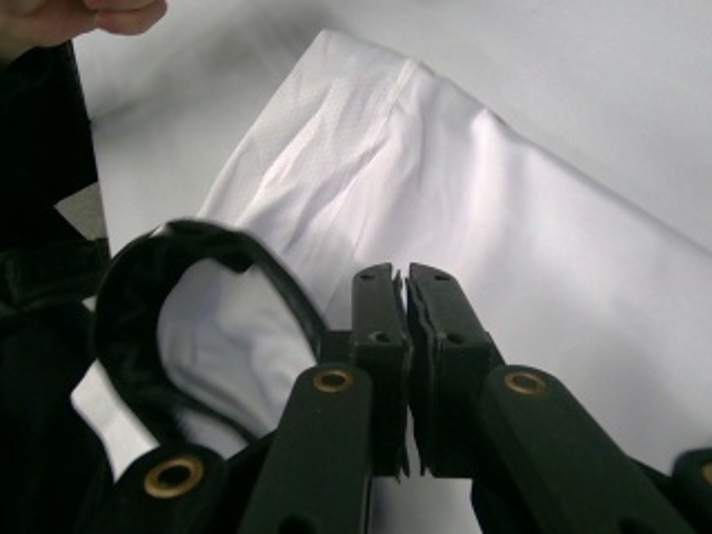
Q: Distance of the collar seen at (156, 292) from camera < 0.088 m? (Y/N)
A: N
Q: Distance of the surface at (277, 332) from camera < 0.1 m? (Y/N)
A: N
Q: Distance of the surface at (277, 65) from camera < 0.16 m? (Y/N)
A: N
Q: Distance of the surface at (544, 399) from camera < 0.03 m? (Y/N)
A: N
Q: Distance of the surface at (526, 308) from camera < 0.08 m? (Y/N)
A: N
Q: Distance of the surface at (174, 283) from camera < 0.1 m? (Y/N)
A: N
